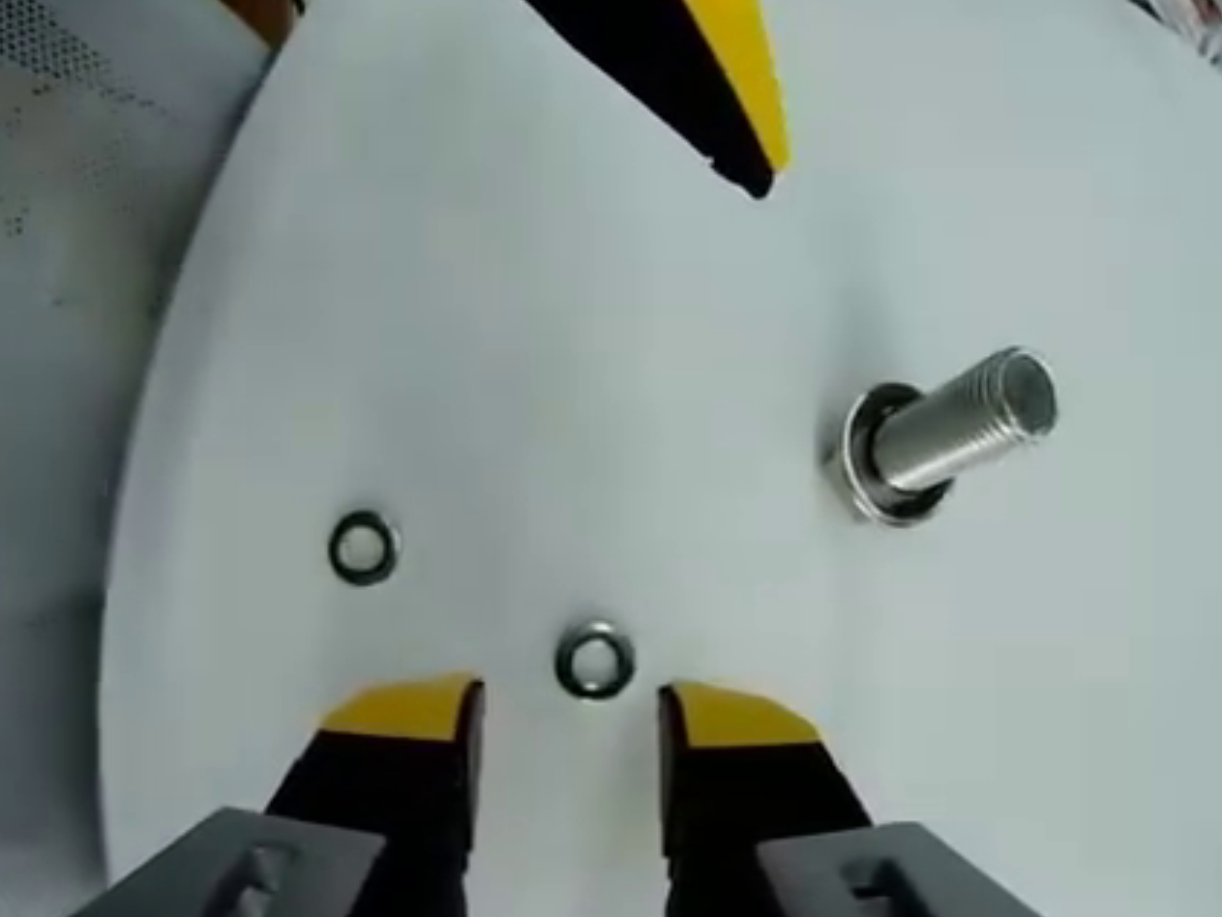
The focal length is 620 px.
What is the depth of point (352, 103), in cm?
19.3
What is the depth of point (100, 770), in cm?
13.0
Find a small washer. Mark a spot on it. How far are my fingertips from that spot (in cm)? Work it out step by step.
Where the fingertips would meet: pixel (565, 698), depth ≈ 12.5 cm
Small washer: pixel (593, 665), depth ≈ 13.9 cm
Forward = object depth - fingertip depth = 13.9 - 12.5 = 1.4 cm
Right of the fingertips ≈ 0.7 cm
Down from the fingertips ≈ -0.2 cm
Distance = sqrt(forward^2 + right^2 + down^2) = sqrt(1.4^2 + 0.7^2 + (-0.2)^2) = 1.6 cm
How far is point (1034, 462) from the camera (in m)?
0.15
